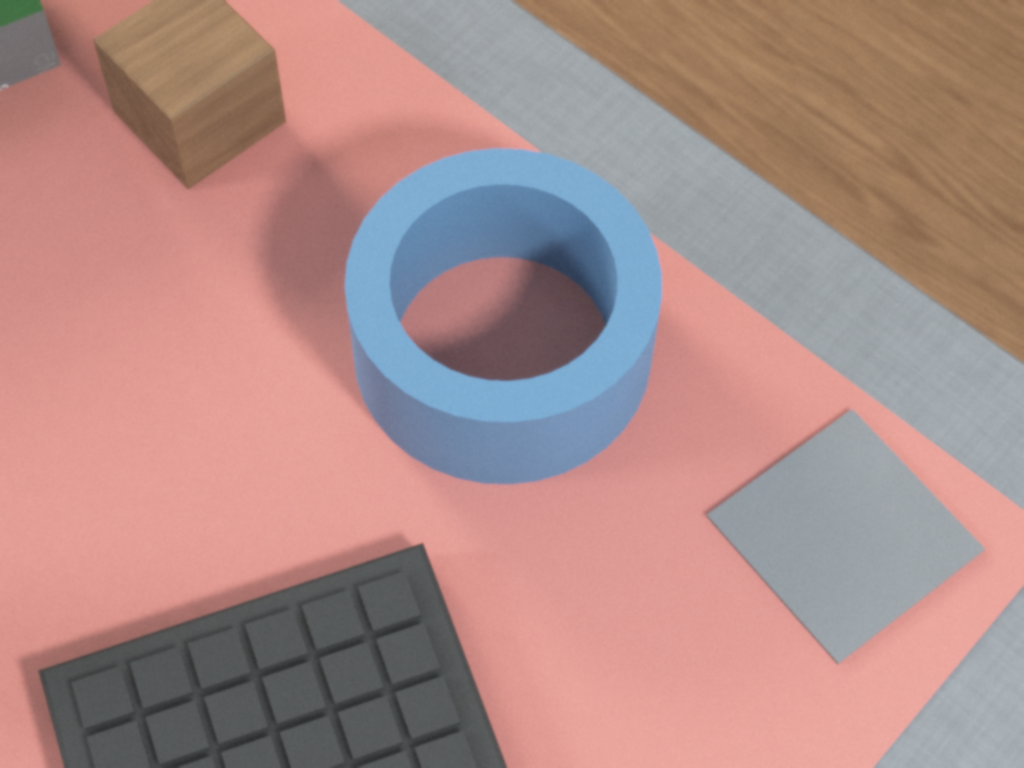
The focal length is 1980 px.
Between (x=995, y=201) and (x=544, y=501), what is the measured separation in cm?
115.1

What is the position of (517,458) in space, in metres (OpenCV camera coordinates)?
(0.002, 0.025, 0.658)

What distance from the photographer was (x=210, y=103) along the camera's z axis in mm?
699

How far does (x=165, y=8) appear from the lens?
0.711 m

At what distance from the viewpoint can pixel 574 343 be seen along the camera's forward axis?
2.302 feet

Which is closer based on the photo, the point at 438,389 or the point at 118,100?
the point at 438,389

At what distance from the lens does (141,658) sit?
0.631 m

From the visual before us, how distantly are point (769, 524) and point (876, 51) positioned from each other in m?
1.214

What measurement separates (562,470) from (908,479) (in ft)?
0.389

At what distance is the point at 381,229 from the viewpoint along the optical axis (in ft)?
2.186

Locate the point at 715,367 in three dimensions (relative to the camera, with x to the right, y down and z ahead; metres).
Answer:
(0.072, -0.006, 0.698)

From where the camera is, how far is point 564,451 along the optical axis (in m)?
0.662

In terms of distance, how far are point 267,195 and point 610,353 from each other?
16.0 cm

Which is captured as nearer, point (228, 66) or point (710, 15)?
point (228, 66)

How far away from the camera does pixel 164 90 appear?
69.4 cm

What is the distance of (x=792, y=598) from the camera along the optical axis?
25.79 inches

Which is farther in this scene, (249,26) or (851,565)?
(249,26)
